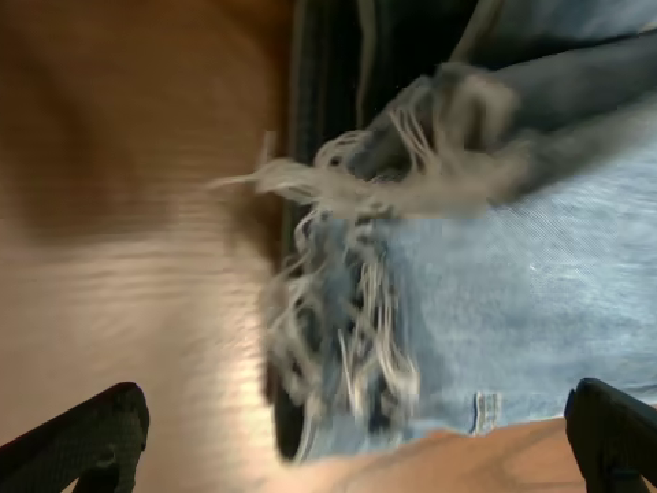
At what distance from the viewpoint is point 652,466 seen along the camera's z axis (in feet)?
0.220

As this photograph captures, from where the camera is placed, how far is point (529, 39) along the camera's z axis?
0.148 meters

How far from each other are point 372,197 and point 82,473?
0.348 ft

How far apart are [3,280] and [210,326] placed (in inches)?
2.40

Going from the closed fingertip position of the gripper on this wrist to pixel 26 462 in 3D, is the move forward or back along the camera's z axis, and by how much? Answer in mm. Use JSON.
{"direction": "back", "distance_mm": 30}

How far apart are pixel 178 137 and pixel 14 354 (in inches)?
3.30

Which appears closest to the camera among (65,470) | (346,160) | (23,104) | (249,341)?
(65,470)

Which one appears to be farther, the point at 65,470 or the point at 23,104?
the point at 23,104

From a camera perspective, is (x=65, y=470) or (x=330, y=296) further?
(x=330, y=296)

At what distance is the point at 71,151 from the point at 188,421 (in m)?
0.103

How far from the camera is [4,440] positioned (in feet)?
0.496

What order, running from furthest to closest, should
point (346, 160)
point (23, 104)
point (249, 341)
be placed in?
1. point (249, 341)
2. point (346, 160)
3. point (23, 104)

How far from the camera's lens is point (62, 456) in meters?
0.072

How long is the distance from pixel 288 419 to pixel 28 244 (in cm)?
10.9

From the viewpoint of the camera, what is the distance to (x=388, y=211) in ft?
0.499

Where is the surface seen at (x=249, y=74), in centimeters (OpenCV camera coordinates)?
(-2.3, -5.1, 13.3)

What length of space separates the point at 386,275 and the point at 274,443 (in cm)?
8.8

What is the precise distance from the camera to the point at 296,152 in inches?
5.68

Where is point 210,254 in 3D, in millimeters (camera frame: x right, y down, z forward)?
(-39, 2, 150)

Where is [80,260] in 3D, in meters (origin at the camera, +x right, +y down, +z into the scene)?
(-0.074, 0.004, 0.138)

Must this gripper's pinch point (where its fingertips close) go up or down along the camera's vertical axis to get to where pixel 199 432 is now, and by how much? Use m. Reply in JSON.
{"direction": "down", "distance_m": 0.037}

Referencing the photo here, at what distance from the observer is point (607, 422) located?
7.9cm

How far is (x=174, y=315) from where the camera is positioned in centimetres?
15.4

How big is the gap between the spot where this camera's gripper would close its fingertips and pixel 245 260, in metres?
0.074

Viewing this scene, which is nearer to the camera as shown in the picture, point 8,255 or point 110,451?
point 110,451

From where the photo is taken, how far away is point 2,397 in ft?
0.478

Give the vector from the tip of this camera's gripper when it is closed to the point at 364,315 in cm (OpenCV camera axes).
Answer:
(0.8, -0.8, 6.9)
